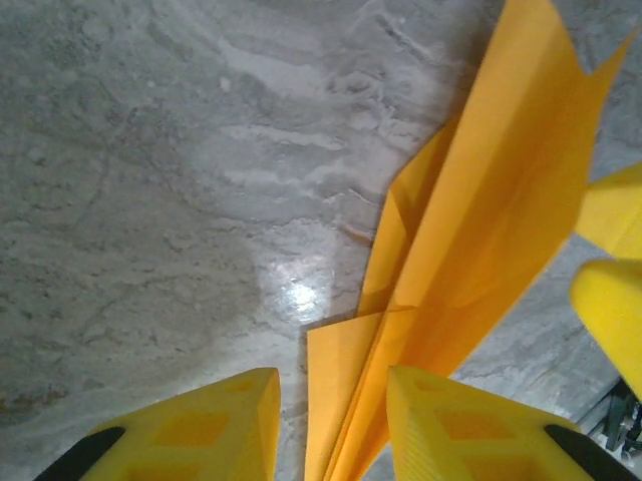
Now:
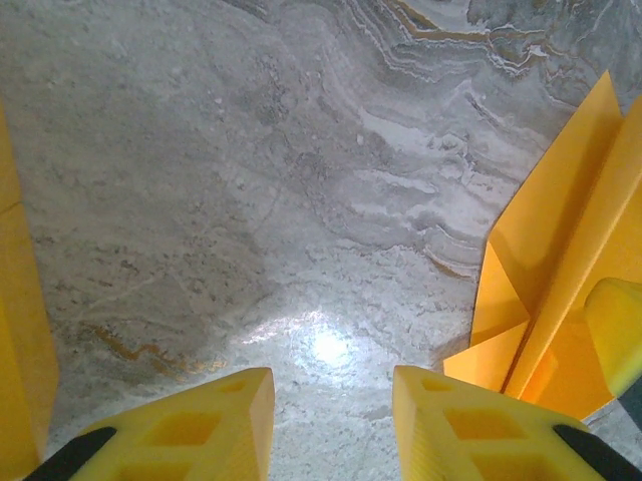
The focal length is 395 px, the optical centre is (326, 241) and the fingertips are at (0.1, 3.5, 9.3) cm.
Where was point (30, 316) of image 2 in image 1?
out of view
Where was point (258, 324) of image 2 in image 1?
[108, 337]
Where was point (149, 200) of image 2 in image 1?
out of view
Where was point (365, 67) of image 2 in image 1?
out of view
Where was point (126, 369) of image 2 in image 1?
out of view
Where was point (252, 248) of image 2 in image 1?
[78, 243]
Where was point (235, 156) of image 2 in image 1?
[19, 118]
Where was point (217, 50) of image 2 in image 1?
out of view
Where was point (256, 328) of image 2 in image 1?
[106, 342]
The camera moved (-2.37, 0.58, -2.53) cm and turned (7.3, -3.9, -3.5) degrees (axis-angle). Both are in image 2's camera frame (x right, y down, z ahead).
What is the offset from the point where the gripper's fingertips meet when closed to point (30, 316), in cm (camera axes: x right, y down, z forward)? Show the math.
Match in image 1: out of view, so can't triangulate
Depth by eye ≈ 7.5 cm
Right of the camera = (x - centre x) * depth / focal length = (30 - 326) * 7.5 / 395 = -5.6 cm
Down from the camera = (y - centre y) * depth / focal length = (316 - 241) * 7.5 / 395 = 1.4 cm
Offset = (right, down, depth) - fingertips = (-5.6, 1.4, 7.5) - (0.1, 3.5, 9.3) = (-5.7, -2.1, -1.8) cm
Between the fingers? no
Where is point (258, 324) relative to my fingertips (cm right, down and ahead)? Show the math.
Match in image 1: (108, 337)
Lens distortion: small
Without the rotation = (108, 337) rotated by (-7.3, 3.9, 3.5) degrees = (128, 375)
Shift in x = 128 - 258 = -130 px
Pixels from centre = 128 - 326 = -198 px
Depth = (focal length * move right - pixels from centre * move ahead) / shift = (395 * (-2.37) - (-198) * (-2.53)) / (-130) = (-936.15 - 500.94) / (-130) = -1437.09 / (-130) = 11.1 cm
Right of the camera = (x - centre x) * depth / focal length = (258 - 326) * 11.1 / 395 = -1.9 cm
Down from the camera = (y - centre y) * depth / focal length = (324 - 241) * 11.1 / 395 = 2.3 cm
Offset = (right, down, depth) - fingertips = (-1.9, 2.3, 11.1) - (0.1, 3.5, 9.3) = (-2.0, -1.2, 1.8) cm
Between the fingers? no
